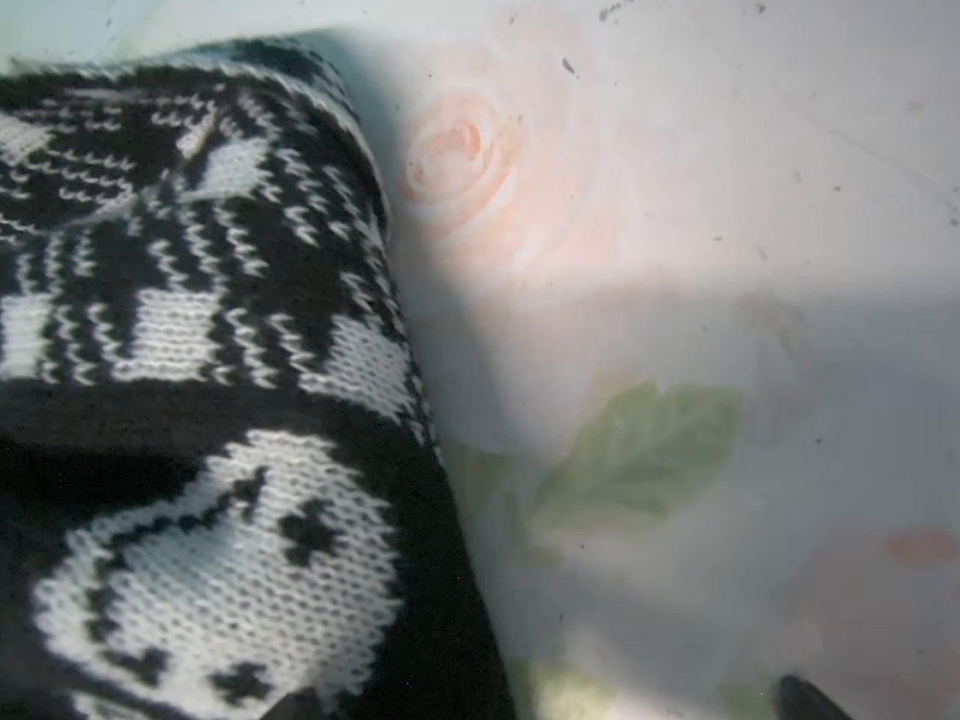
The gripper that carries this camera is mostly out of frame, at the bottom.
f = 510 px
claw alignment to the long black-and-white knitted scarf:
Left: 0.10 m; up: 0.05 m
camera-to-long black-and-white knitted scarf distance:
0.12 m
